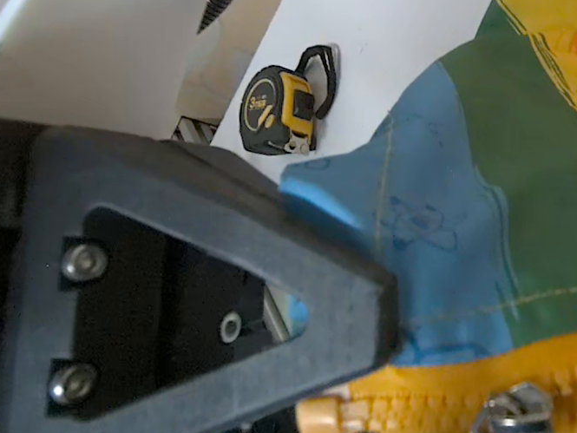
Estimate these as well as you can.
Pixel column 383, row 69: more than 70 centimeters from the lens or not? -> No
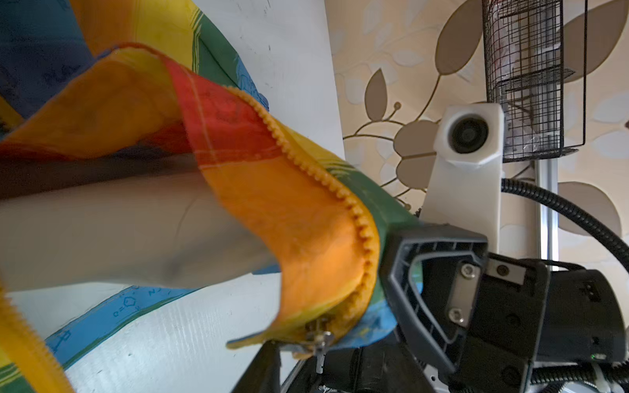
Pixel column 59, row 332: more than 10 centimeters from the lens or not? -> Yes
